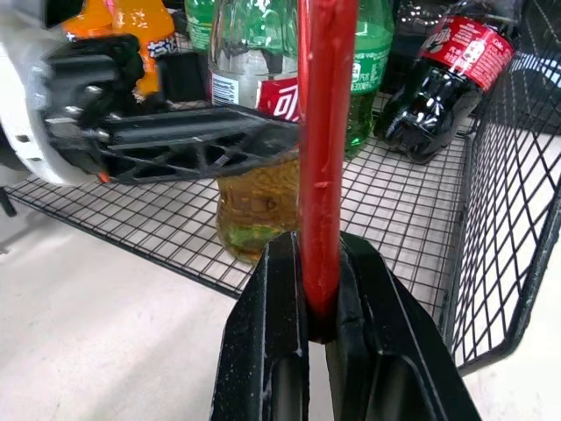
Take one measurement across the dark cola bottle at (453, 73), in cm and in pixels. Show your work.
Real size ≈ 5.6 cm
Edge pixels: (421, 51), (483, 94)
Size in the image = √((483 - 421)² + (94 - 51)²) = 75 px
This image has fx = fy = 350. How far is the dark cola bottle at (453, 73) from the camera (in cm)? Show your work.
Depth = focal length × real size / size in the image = 350 × 5.6 / 75 = 26.1 cm
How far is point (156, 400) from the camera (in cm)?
15.0
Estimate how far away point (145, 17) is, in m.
0.329
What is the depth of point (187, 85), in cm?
18.5
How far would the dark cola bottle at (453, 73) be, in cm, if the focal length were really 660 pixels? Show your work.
Depth = focal length × real size / size in the image = 660 × 5.6 / 75 = 49.3 cm
